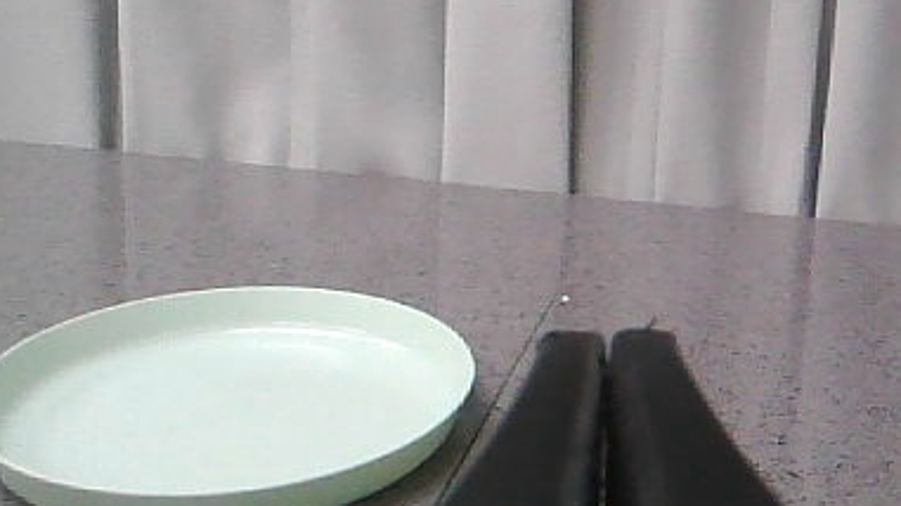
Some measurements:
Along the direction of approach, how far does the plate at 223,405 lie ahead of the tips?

The plate at 223,405 is 0.296 meters ahead.

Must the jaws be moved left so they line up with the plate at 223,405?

Yes

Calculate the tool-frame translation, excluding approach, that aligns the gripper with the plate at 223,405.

Move 0.151 meters to the left and 0.203 meters down.

